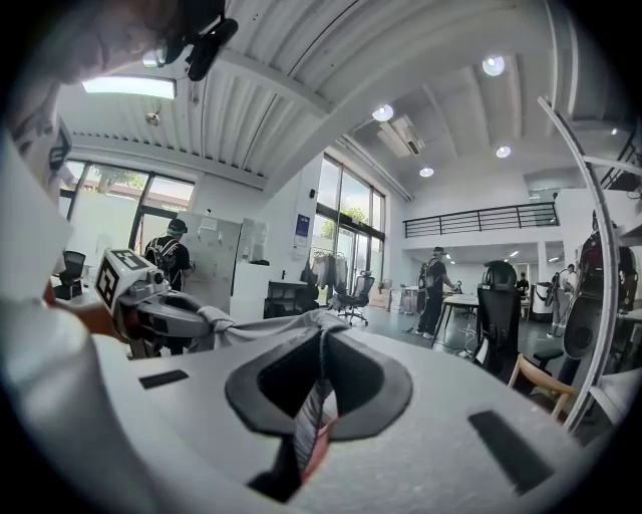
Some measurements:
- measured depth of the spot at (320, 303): 3.92 metres
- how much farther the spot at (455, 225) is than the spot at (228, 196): 2.28 metres
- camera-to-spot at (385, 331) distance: 2.60 metres
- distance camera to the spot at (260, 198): 2.73 metres
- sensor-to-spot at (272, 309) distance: 2.16 metres
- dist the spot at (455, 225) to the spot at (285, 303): 6.44 metres
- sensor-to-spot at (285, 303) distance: 2.85 metres
